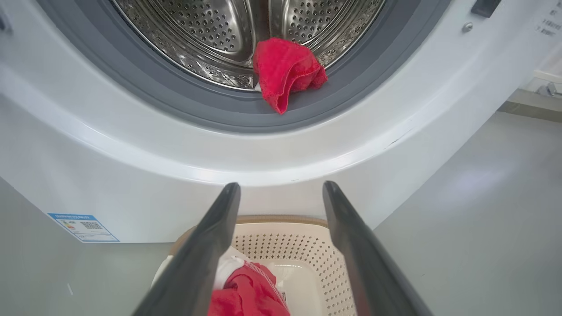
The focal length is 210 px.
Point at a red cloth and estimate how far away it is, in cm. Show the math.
Pixel: (291, 73)
Endpoints: (260, 85), (309, 50)
Size in the image = sqrt((309 - 260)**2 + (85 - 50)**2) = 60 px
True size ~ 6.7 cm
Depth = focal length * true size / size in the image = 210 * 6.7 / 60 = 23.4 cm
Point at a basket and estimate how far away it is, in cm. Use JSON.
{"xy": [283, 242], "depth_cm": 38.4}
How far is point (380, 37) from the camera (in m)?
0.208
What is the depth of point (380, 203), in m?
0.371
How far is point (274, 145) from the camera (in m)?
0.259
